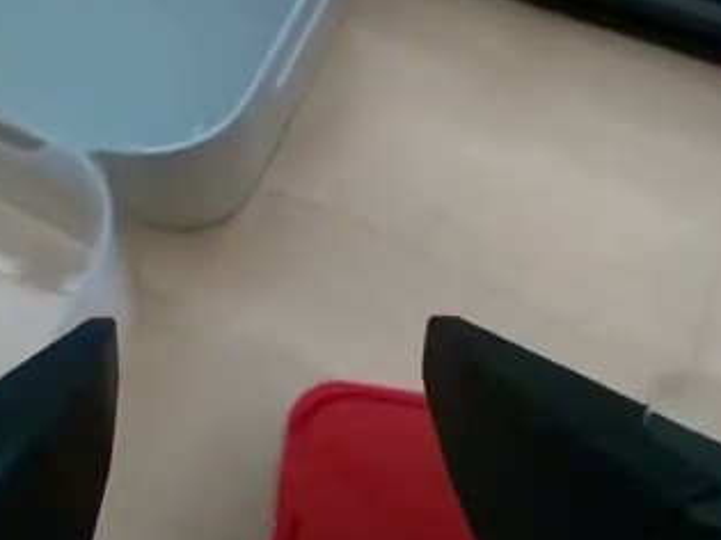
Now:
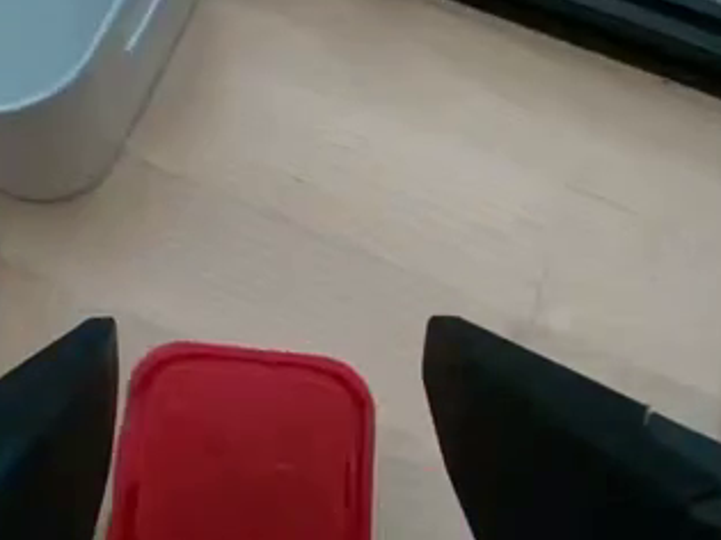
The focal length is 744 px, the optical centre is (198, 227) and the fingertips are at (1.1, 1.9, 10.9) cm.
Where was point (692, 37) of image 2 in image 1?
out of view
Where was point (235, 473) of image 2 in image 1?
[394, 517]
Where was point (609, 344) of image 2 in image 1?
out of view
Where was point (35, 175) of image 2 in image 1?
[181, 207]
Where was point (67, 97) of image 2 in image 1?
[223, 138]
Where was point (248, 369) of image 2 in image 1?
[400, 410]
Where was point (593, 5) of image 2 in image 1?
out of view
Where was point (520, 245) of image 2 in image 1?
[678, 287]
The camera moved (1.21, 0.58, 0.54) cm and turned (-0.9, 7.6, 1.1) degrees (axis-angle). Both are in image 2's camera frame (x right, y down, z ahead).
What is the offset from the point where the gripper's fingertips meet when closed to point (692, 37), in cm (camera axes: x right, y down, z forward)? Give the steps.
Match in image 1: out of view, so can't triangulate
Depth ≈ 23.4 cm
Right of the camera ≈ 15.7 cm
Down from the camera ≈ -6.1 cm
From the fingertips = (right, down, depth) − fingertips = (15.7, -6.1, 23.4) − (1.1, 1.9, 10.9) = (14.6, -8.0, 12.5) cm
If I closed now, would that point be between the fingertips? no
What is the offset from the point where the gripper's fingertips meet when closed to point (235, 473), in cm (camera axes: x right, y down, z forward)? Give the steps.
Match in image 1: (394, 517)
Lens distortion: small
With the camera's turn undone = (394, 517) rotated by (0.9, -7.6, -1.1) degrees = (296, 494)
Parallax in x = 296 − 235 = 61 px
Pixels from centre = 296 − 198 = 98 px
Depth = (focal length × move right − pixels from centre × move ahead) ÷ parallax = (744 × 1.21 − 98 × 0.54) ÷ 61 = (900.24 − 52.92) ÷ 61 = 847.32 ÷ 61 = 13.9 cm
Right of the camera = (x − centre x) × depth ÷ focal length = (235 − 198) × 13.9 ÷ 744 = 0.7 cm
Down from the camera = (y − centre y) × depth ÷ focal length = (473 − 227) × 13.9 ÷ 744 = 4.6 cm
From the fingertips = (right, down, depth) − fingertips = (0.7, 4.6, 13.9) − (1.1, 1.9, 10.9) = (-0.4, 2.7, 3.0) cm
If I closed now, would that point be between the fingertips? no
